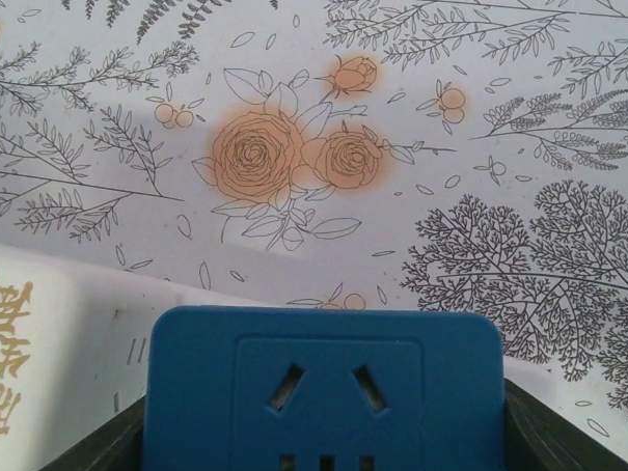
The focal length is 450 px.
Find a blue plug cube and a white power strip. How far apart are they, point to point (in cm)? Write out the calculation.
Blue plug cube: at (324, 398), depth ≈ 6.9 cm
White power strip: at (111, 348), depth ≈ 11.3 cm
Offset in the image plane ≈ 5.4 cm
Depth offset = 11.3 − 6.9 = 4.4 cm
Total distance = √(offset in the image plane² + depth offset²) = √(5.4² + 4.4²) = 7.0 cm
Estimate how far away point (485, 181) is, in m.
0.19
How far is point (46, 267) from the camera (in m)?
0.10
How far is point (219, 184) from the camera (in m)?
0.20
